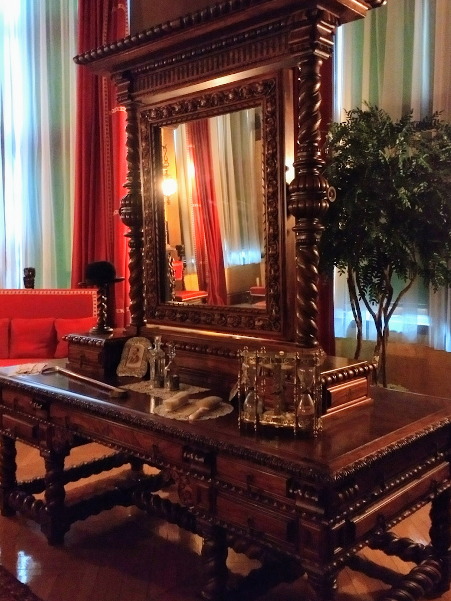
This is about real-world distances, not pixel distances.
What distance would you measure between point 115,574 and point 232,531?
0.88 m

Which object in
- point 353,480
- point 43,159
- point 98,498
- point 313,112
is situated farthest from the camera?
point 43,159

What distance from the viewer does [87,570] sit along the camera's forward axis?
8.07 ft

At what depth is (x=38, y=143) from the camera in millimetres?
5062

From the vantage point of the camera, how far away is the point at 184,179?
2520 mm

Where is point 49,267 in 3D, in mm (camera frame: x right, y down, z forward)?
(-1488, -280, 5157)

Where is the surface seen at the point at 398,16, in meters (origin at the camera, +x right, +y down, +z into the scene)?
(1.07, -1.76, 3.70)

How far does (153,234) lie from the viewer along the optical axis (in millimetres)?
2644

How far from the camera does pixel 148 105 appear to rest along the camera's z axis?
257 centimetres

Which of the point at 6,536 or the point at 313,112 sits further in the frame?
the point at 6,536

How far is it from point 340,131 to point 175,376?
1.66 metres

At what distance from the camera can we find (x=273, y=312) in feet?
7.12

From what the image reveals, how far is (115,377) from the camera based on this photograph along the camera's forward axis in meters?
2.54

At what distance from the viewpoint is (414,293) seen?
383 cm

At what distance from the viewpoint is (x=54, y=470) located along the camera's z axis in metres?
2.59

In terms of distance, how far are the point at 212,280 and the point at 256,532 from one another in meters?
1.01

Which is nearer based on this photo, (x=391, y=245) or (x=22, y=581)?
(x=22, y=581)

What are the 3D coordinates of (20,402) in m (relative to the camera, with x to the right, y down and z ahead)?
(-0.89, 0.44, 2.65)

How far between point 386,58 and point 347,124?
854mm

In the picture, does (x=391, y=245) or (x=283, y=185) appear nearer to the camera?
(x=283, y=185)

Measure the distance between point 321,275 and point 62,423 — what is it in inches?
66.2

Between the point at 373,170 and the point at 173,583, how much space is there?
6.85 ft

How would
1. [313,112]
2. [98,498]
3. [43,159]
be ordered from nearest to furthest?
[313,112] < [98,498] < [43,159]
